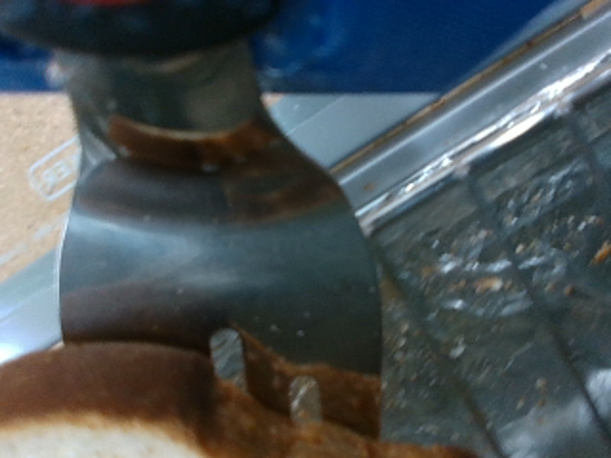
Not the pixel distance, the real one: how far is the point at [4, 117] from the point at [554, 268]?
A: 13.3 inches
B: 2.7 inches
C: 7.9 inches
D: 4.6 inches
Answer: C
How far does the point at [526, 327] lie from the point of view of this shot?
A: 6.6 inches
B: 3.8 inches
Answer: A
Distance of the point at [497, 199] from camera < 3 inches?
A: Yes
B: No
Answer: B
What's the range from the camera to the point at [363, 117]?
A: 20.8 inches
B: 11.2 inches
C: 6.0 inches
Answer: C
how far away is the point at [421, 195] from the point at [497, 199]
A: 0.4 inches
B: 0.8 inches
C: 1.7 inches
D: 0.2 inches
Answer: B
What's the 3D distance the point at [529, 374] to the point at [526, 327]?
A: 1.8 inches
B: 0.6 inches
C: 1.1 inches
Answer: B
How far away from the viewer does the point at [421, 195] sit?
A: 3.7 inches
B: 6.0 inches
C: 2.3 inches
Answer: B
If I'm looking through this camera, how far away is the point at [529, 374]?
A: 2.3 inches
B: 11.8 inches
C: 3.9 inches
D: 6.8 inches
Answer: D
